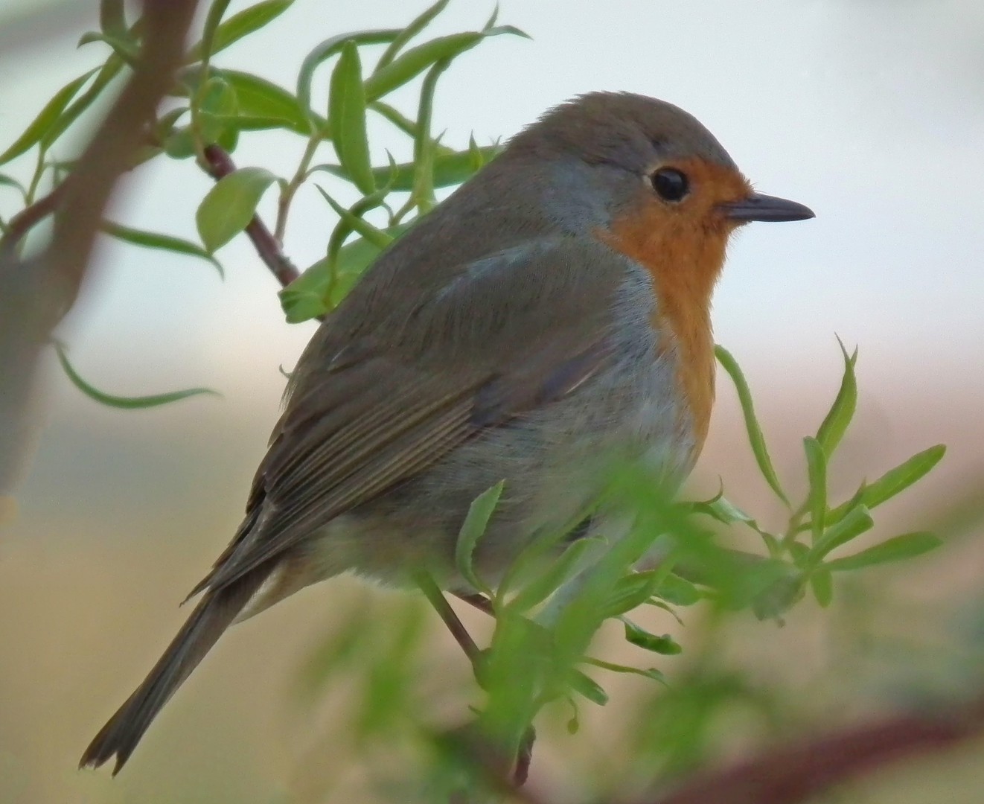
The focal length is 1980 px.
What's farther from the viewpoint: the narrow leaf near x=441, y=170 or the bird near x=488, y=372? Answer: bird
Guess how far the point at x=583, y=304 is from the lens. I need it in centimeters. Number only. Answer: 31.8
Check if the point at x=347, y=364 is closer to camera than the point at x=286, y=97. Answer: no
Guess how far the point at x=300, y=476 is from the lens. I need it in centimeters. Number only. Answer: 29.8
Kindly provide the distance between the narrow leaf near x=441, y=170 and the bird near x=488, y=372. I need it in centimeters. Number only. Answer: 5.0
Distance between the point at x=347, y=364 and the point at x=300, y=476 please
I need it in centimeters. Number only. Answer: 2.1
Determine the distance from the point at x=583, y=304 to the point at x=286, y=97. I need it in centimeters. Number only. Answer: 8.3
